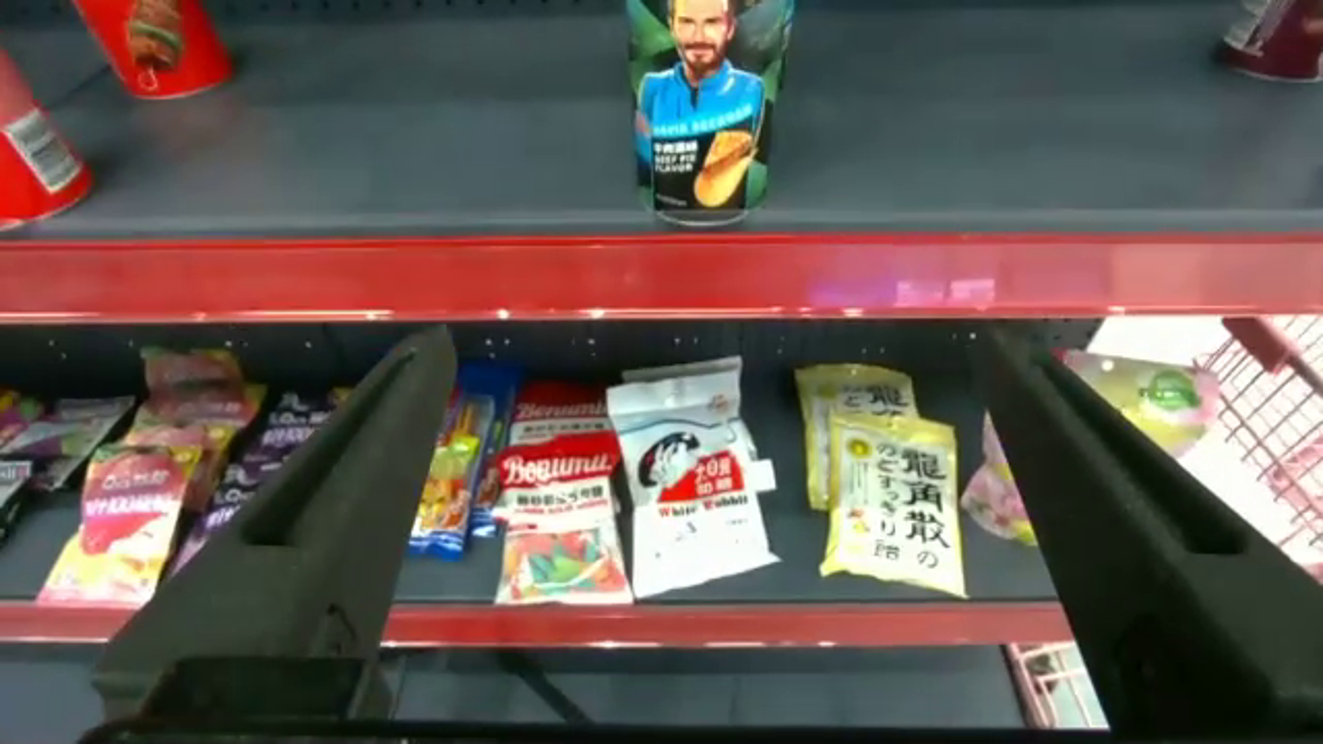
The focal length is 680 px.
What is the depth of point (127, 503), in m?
0.686
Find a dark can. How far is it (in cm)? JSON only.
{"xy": [710, 104], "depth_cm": 27.6}
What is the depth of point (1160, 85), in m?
0.430
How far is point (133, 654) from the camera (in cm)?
6.0
